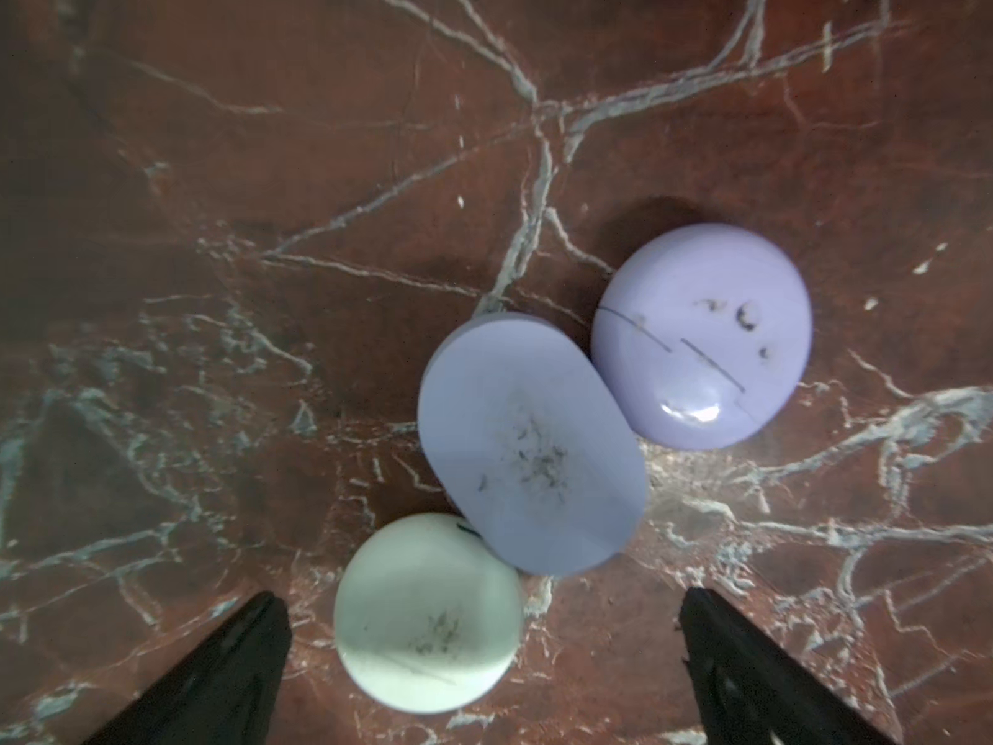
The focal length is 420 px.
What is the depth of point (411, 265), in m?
0.103
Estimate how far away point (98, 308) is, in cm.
10.1
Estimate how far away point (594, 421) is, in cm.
8.7
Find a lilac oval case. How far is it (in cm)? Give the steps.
Location: (702, 327)
Opposite edges: (651, 241), (760, 427)
Apparent span = √((760 - 651)² + (427 - 241)²) = 216 px
Real span ≈ 4.7 cm
Distance = focal length × real span / apparent span = 420 × 4.7 / 216 = 9.1 cm
